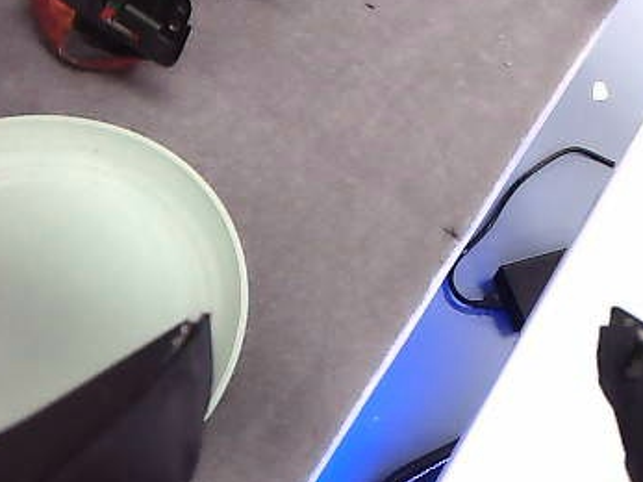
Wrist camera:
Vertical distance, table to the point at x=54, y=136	21 millimeters
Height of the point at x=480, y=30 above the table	0 millimeters
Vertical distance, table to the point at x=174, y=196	16 millimeters
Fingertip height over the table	283 millimeters
